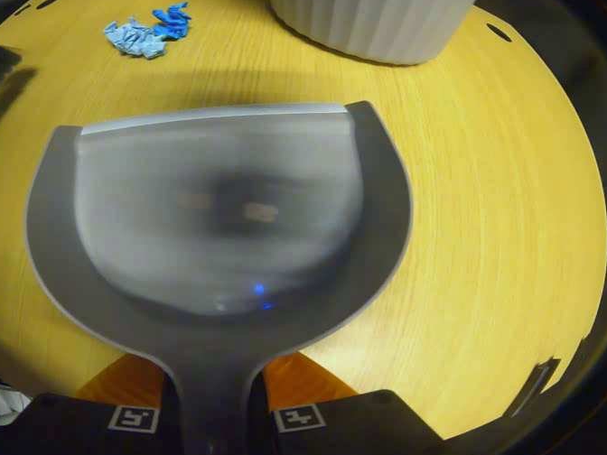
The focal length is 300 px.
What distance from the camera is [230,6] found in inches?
8.64

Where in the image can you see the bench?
(486, 174)

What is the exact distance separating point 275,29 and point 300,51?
4.5 centimetres

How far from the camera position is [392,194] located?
148 mm

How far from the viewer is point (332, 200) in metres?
0.166

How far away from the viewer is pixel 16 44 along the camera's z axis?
0.180 m

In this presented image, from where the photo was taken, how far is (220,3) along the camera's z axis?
220 millimetres

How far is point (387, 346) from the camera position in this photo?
163 mm

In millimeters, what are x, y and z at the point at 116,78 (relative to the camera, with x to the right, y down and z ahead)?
(-153, -151, 182)

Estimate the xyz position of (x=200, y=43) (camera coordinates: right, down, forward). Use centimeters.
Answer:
(-7.9, -19.0, 20.1)

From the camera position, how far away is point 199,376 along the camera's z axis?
0.310 feet

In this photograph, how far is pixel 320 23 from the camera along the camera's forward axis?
0.182 metres

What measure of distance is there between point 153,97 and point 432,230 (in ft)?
0.765

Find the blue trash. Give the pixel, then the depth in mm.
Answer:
[149,32], 172 mm

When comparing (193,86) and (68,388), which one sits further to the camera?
(193,86)

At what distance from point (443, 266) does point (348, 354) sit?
8.7 cm

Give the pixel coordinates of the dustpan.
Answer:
(214, 209)

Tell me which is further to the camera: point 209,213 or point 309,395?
point 209,213

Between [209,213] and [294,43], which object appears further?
[294,43]

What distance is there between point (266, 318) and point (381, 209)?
8.7cm
